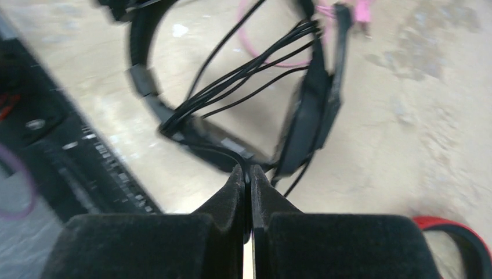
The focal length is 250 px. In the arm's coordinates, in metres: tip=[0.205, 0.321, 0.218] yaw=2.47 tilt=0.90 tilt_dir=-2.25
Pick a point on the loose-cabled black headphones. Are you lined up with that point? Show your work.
Loose-cabled black headphones: pixel (216, 146)
Going straight down, the gripper lands at: (248, 155)
Error right in the picture ≈ -0.025 m
Error up in the picture ≈ 0.014 m
Picture right, in the arm's axes = (cos(yaw), sin(yaw)) = (cos(2.47), sin(2.47)) = (-0.783, 0.622)
Picture up, in the arm's axes = (-sin(yaw), cos(yaw)) = (-0.622, -0.783)
Move = error right × picture right + error up × picture up = -0.025 × (-0.783, 0.622) + 0.014 × (-0.622, -0.783) = (0.011, -0.027) m
New position = tip + move = (0.205, 0.321) + (0.011, -0.027) = (0.216, 0.294) m
Length of the move = √(0.011² + (-0.027)²) = 0.029 m
Lined up (within 0.02 m)? 0.029 ≥ 0.02, so no
